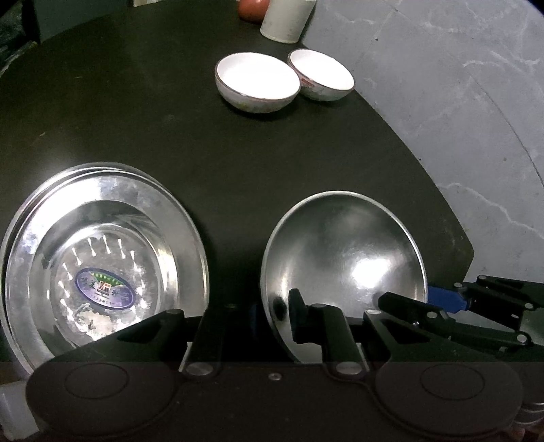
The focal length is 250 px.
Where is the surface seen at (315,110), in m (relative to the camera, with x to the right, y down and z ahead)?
(0.048, -0.145, 0.271)

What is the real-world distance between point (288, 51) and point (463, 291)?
37.8 centimetres

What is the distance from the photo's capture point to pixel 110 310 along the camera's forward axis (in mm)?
139

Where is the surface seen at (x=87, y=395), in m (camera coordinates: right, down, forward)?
(-0.045, 0.039, 0.039)

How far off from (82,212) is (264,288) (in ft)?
0.45

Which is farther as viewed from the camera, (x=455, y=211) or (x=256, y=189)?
(x=455, y=211)

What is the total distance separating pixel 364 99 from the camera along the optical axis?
31.5 centimetres

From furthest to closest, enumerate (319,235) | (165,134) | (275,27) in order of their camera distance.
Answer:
(275,27)
(165,134)
(319,235)

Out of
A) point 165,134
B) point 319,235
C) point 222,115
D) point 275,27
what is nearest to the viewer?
point 319,235

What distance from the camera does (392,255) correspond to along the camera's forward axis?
18.1 cm

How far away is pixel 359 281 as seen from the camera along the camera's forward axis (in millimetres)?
182

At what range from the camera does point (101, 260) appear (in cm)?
14.6

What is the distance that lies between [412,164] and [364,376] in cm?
31.6

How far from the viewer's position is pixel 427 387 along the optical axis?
0.147ft

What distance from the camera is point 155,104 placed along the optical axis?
0.21 metres

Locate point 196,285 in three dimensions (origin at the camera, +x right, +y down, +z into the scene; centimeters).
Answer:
(-4.7, 3.1, 14.5)

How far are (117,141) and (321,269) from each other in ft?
0.68

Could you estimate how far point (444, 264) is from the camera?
25.0cm

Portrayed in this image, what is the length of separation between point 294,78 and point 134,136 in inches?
6.61

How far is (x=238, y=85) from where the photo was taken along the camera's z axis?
0.22 m

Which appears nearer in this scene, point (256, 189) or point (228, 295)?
point (228, 295)

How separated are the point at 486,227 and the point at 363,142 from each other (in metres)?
0.21

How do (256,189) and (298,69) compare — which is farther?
(298,69)
